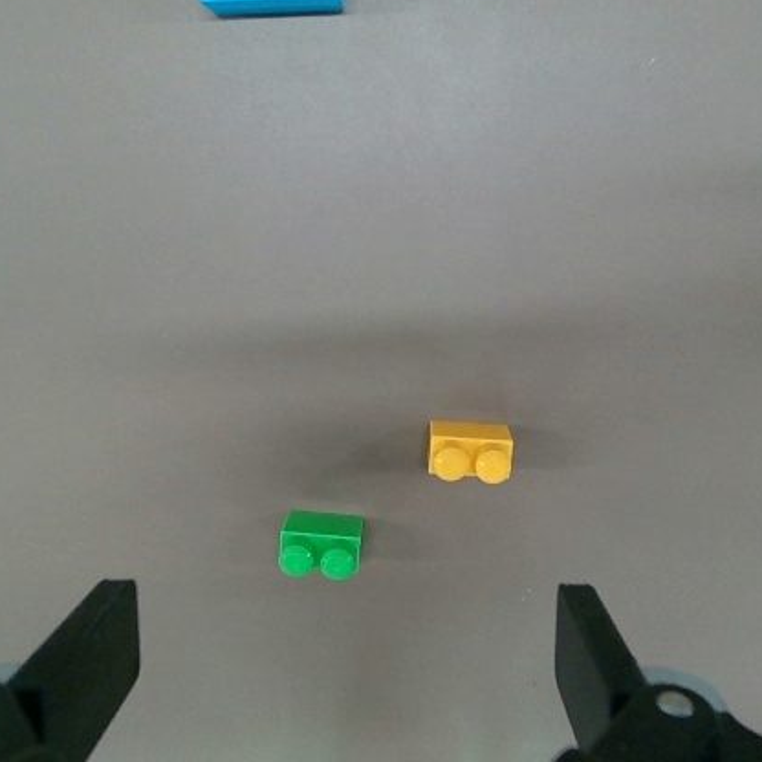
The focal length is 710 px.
distance from camera to the yellow block seen at [466, 449]: 53 cm
distance from camera to the green brick seen at [319, 541]: 55 cm
the green brick seen at [319, 541] left/right from fingers: left 5 cm
the yellow block seen at [466, 449] side relative to gripper (left/right): right
